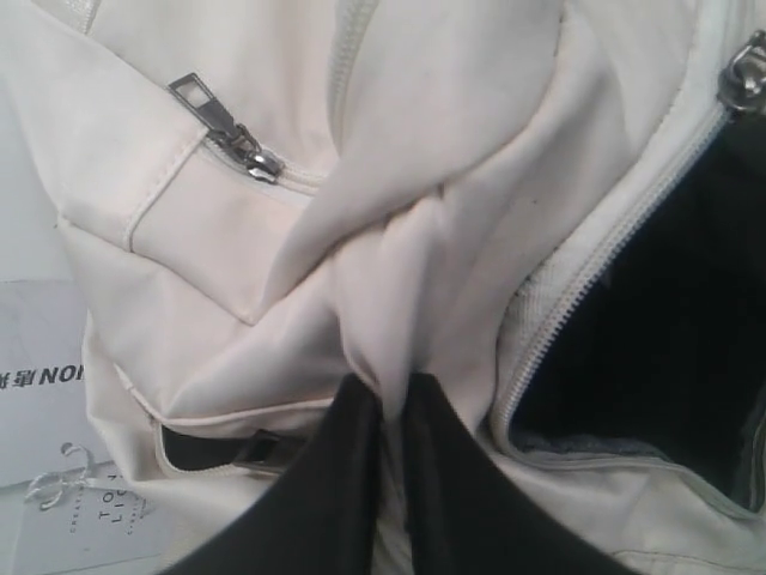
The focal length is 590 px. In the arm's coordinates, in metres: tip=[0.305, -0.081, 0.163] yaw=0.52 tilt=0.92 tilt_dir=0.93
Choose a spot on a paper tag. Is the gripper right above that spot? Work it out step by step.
Paper tag: at (97, 527)
Spot straight below the gripper: (307, 397)
Offset right in the picture ≈ 0.011 m (measured in the arm's xy plane; from this camera angle, the point appears left of the landing spot)
Offset up in the picture ≈ -0.073 m
Picture right, in the arm's axes = (cos(yaw), sin(yaw)) = (cos(0.52), sin(0.52)) = (0.868, 0.497)
Picture up, in the arm's axes = (-sin(yaw), cos(yaw)) = (-0.497, 0.868)
Move = offset right × picture right + offset up × picture up = 0.011 × (0.868, 0.497) + (-0.073) × (-0.497, 0.868) = (0.046, -0.058) m
New position = tip + move = (0.305, -0.081) + (0.046, -0.058) = (0.351, -0.139) m
Length of the move = √(0.046² + (-0.058)²) = 0.074 m
Lined up (within 0.02 m)? 0.074 ≥ 0.02, so no
